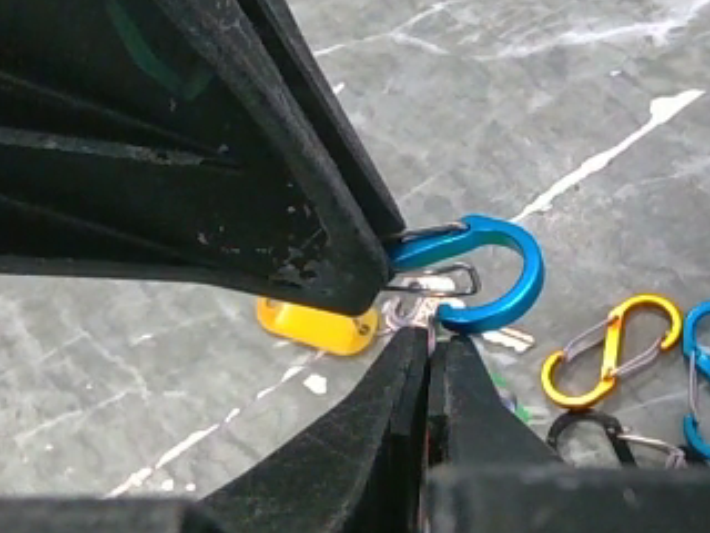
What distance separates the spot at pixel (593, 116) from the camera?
0.321 m
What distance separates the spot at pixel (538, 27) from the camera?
0.349 m
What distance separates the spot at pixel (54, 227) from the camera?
0.134 m
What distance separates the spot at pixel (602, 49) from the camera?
0.334 m
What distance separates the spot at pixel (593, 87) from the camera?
0.327 m
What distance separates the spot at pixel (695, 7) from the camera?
0.329 m
